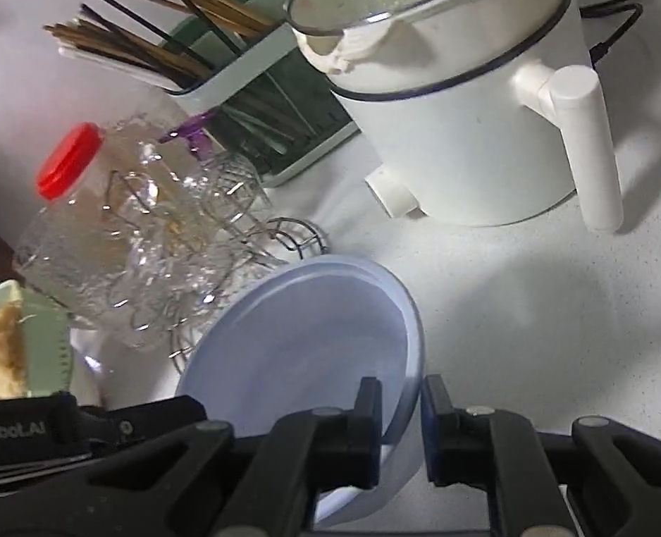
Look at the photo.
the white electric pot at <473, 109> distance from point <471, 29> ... 47 mm.
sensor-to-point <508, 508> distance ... 62 mm.
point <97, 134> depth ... 464 mm.
